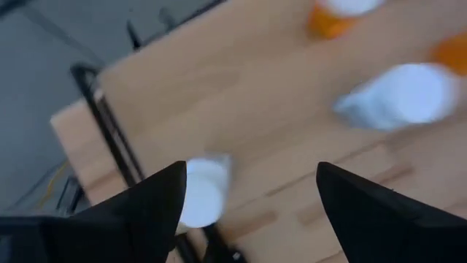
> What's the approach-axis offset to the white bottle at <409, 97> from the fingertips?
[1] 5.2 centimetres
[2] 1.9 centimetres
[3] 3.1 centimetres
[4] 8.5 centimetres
[1]
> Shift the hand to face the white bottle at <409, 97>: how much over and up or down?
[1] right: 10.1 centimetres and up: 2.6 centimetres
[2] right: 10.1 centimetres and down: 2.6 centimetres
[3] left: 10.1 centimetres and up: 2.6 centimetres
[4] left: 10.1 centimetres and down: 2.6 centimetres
[1]
